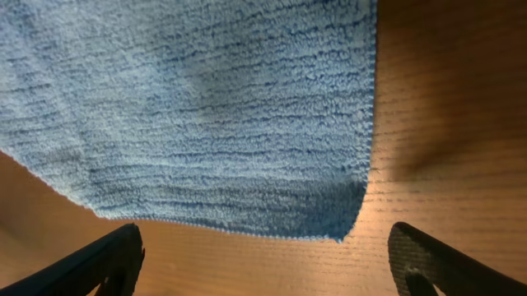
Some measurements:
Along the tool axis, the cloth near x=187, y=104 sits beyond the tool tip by 0.046 m.
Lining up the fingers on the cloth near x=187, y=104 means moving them 0.034 m to the left and 0.038 m up.
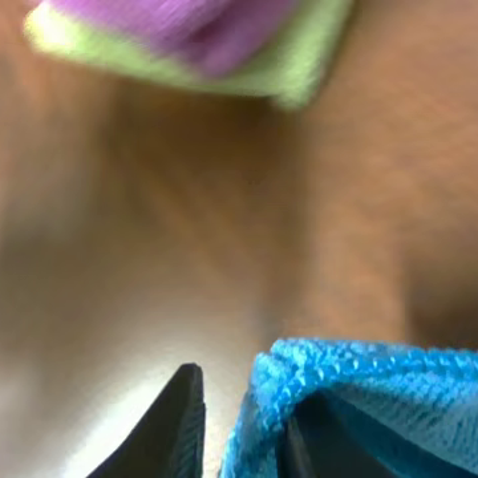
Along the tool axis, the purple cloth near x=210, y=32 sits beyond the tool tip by 0.112 m.
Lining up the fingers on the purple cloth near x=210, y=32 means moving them 0.009 m to the left and 0.074 m up.
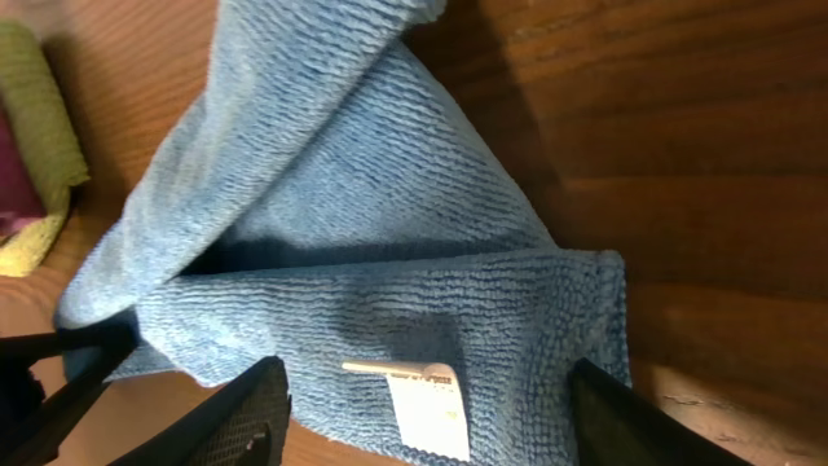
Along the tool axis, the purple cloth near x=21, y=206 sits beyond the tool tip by 0.175 m.
